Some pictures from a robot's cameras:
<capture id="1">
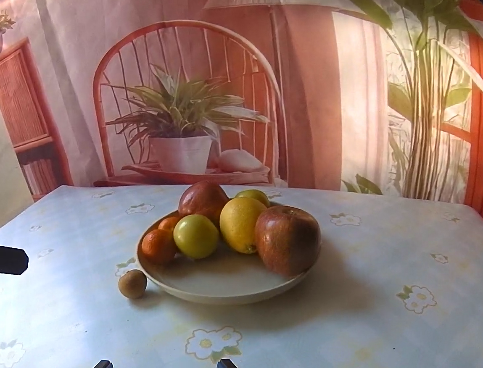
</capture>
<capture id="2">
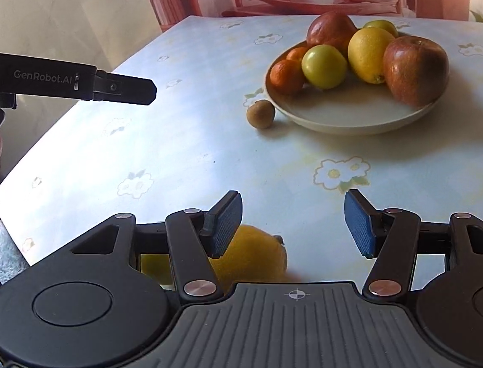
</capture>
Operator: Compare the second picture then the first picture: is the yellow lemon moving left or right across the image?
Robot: left
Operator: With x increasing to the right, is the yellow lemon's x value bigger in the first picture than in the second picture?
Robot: no
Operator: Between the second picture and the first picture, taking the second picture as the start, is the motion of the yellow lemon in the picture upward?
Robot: no
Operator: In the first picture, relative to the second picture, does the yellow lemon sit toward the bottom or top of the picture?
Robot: bottom
